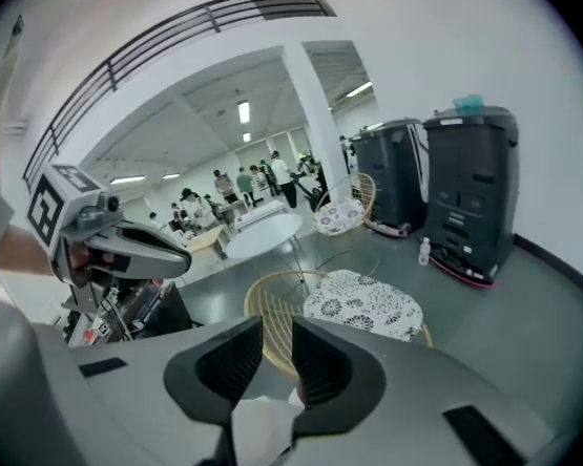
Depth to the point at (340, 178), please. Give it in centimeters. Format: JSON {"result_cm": 191.1}
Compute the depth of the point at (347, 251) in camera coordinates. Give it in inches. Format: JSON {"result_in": 63.4}
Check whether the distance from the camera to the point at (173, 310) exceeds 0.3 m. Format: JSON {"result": true}
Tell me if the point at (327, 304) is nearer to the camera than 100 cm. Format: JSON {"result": true}
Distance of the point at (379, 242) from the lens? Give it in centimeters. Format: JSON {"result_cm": 152.2}
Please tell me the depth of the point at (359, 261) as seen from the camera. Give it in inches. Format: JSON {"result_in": 55.6}
